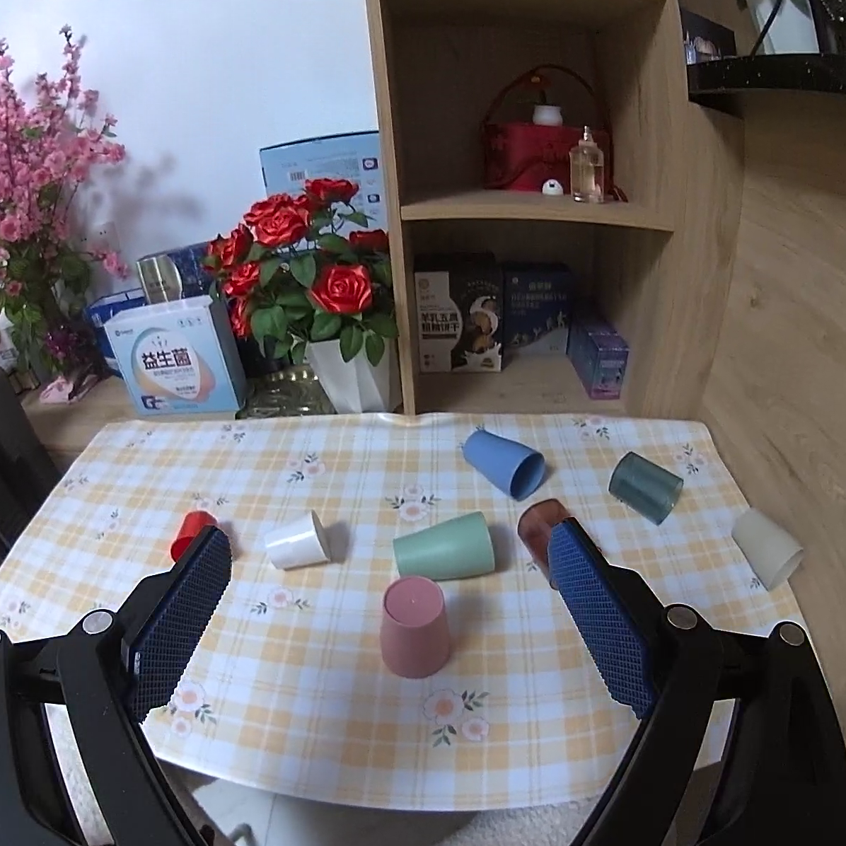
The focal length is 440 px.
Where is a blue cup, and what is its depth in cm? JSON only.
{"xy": [512, 467], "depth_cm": 53.8}
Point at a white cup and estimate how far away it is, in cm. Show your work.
Location: (296, 544)
Edge pixels: (286, 523), (305, 565)
Apparent size = sqrt((305 - 286)^2 + (565 - 523)^2) = 46 px
Physical size: about 5.4 cm
Distance from the camera = focal length * physical size / apparent size = 440 * 5.4 / 46 = 51.7 cm
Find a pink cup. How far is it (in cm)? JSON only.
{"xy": [414, 624], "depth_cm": 33.4}
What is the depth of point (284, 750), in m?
0.32
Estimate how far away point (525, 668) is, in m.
0.38
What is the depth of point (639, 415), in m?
0.69
